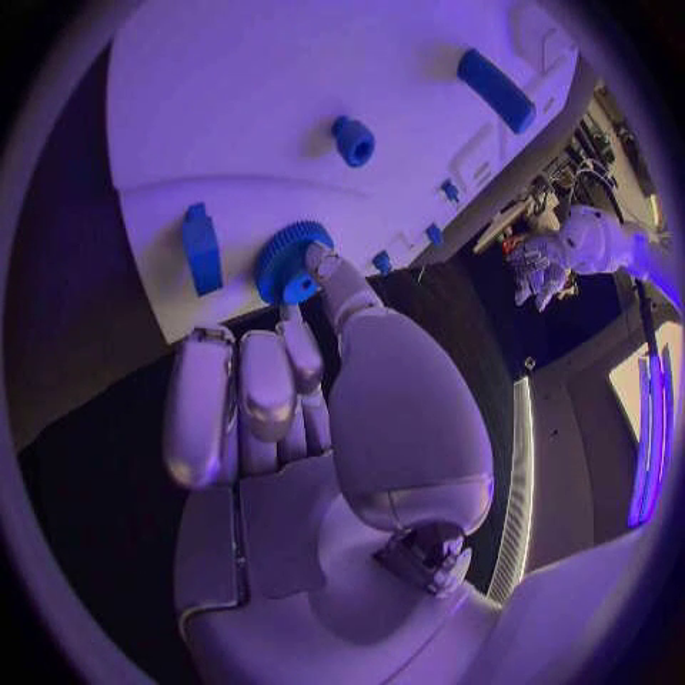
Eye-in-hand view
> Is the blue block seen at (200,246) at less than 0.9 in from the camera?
No
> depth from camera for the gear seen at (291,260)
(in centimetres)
~12.0 cm
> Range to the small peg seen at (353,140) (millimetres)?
~52 mm
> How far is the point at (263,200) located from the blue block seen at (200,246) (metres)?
~0.039 m
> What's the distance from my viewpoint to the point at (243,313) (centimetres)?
~15.7 cm
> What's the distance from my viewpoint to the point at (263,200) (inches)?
~3.2 in
